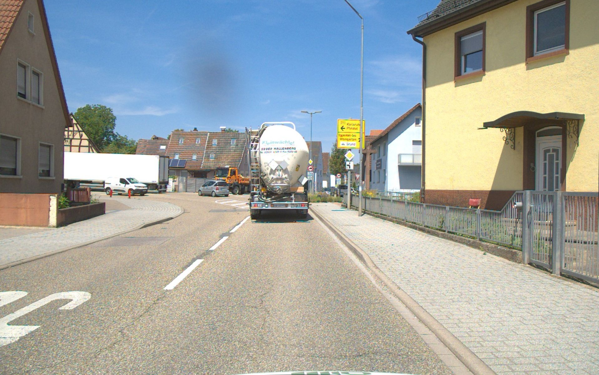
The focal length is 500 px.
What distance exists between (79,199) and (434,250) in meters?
21.6

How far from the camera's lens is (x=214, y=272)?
29.2 feet

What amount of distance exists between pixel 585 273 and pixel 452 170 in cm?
1032

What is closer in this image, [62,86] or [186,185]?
[62,86]

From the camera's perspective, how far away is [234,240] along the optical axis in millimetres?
13956

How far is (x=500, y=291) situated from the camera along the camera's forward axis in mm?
6893

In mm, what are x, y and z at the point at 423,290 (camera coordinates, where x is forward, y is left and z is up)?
(7060, -1668, -1415)

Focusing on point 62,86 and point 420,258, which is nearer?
point 420,258

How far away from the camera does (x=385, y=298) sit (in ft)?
22.3

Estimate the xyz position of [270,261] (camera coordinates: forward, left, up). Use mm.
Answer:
(10090, 679, -1468)

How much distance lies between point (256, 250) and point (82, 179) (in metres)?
49.4

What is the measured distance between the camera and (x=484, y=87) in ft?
53.3

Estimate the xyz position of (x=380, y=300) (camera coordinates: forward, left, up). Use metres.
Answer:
(6.74, -1.02, -1.48)

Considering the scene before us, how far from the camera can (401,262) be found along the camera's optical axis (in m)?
9.48

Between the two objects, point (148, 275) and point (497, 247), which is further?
point (497, 247)

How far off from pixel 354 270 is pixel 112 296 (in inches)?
163

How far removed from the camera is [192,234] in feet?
51.3

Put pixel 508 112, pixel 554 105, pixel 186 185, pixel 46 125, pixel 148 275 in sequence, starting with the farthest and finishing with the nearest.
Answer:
pixel 186 185 → pixel 46 125 → pixel 508 112 → pixel 554 105 → pixel 148 275

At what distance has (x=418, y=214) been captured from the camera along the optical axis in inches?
618

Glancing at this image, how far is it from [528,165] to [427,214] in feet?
10.7

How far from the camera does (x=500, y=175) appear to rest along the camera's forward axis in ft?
51.5

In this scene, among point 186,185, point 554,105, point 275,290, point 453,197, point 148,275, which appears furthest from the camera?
point 186,185

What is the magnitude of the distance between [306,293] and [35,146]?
17058 mm
